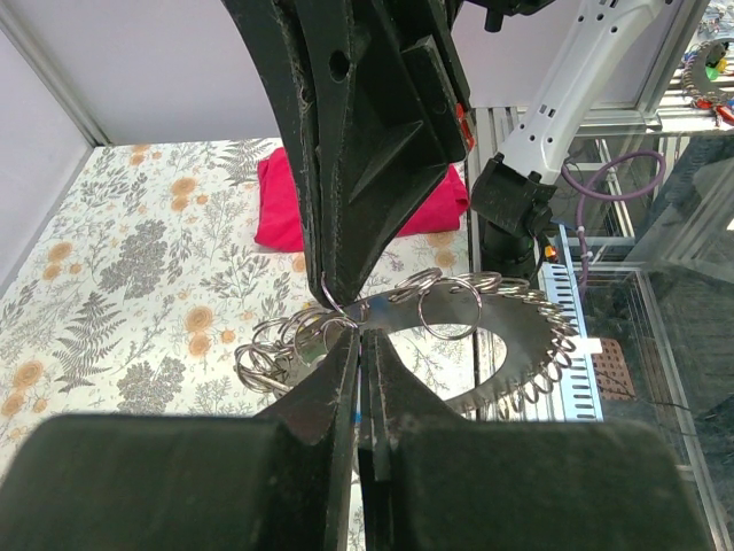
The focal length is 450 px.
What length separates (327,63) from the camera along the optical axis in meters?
0.148

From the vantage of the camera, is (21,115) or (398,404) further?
(21,115)

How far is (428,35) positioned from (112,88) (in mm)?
847

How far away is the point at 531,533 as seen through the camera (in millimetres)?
29

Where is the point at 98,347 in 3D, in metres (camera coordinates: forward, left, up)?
(0.604, 0.372, -0.090)

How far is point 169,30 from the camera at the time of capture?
0.711 metres

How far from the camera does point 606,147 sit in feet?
2.462

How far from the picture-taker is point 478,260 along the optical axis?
614 mm

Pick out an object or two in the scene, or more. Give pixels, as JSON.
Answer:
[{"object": "possible blue key", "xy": [358, 414]}]

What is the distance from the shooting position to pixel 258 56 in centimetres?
16.1

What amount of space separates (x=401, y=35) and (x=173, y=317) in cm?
55.2

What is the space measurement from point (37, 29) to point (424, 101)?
0.864 metres

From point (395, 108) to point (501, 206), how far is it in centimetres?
35.3

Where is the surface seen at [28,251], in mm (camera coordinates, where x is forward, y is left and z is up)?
(729, 566, 49)

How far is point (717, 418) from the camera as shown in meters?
0.911

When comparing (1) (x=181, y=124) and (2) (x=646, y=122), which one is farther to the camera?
(1) (x=181, y=124)

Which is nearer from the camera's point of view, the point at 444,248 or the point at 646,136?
the point at 444,248

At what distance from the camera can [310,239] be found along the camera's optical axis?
6.19 inches
